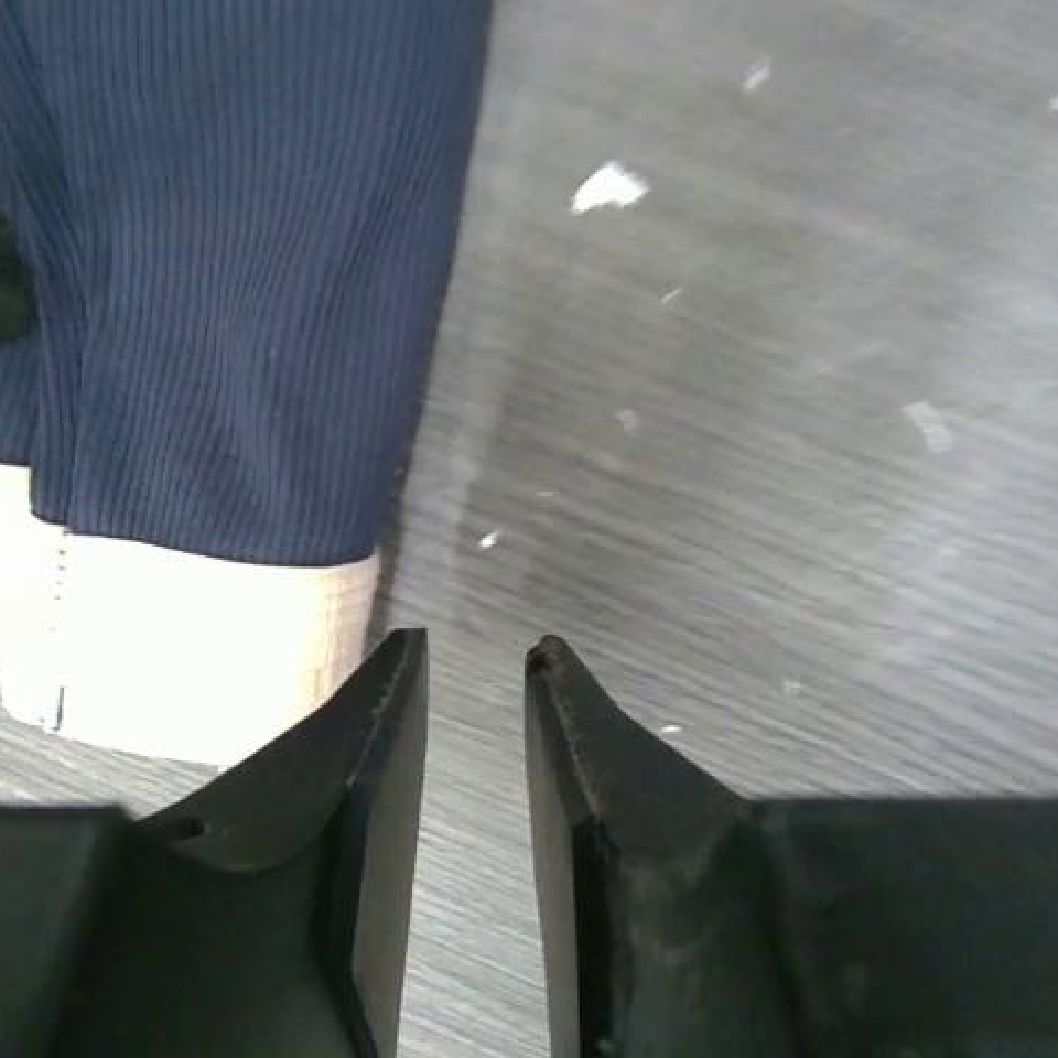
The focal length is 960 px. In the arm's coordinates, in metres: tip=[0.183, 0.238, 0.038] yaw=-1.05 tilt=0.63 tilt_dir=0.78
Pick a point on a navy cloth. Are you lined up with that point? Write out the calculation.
Navy cloth: pixel (230, 137)
Spot straight below the gripper: (500, 598)
Offset right in the picture ≈ -0.036 m
Offset up in the picture ≈ 0.077 m
Picture right, in the arm's axes = (cos(yaw), sin(yaw)) = (cos(-1.05), sin(-1.05)) = (0.498, -0.867)
Picture up, in the arm's axes = (-sin(yaw), cos(yaw)) = (0.867, 0.498)
Move = offset right · picture right + offset up · picture up = -0.036 · (0.498, -0.867) + 0.077 · (0.867, 0.498) = (0.049, 0.070) m
New position = tip + move = (0.183, 0.238) + (0.049, 0.070) = (0.232, 0.308) m
Distance to move = √(0.049² + 0.070²) = 0.085 m
Lined up (within 0.02 m)? 0.085 ≥ 0.02, so no
